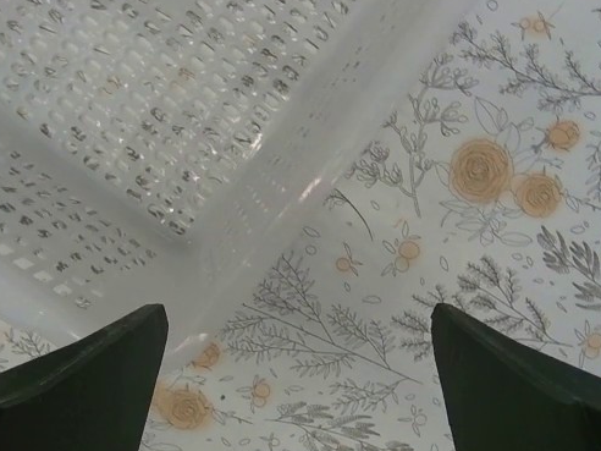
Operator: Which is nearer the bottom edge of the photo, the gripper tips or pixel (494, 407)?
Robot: Pixel (494, 407)
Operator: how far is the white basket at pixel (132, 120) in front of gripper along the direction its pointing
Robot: 6.5 inches
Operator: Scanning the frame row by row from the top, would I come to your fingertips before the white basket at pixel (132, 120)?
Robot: No
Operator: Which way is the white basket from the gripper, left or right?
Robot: Left
